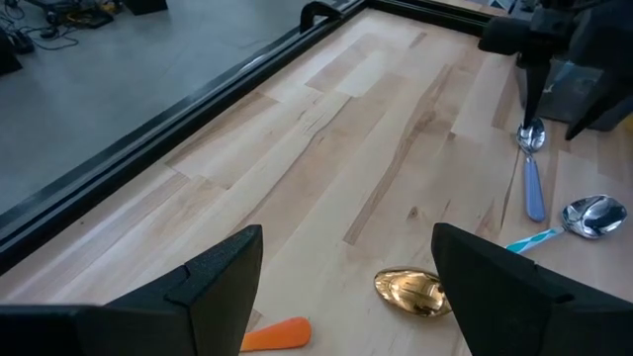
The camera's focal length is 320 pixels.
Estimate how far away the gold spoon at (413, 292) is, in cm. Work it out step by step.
Physical span: about 3.8 cm
Opposite edges: (407, 310), (421, 270)
Span in pixels = sqrt((421 - 407)^2 + (310 - 270)^2) = 42 px
Depth = focal length * physical span / span in pixels = 320 * 3.8 / 42 = 29.0 cm
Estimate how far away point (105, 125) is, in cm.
183.7
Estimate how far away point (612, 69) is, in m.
0.24
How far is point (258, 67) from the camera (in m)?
0.48
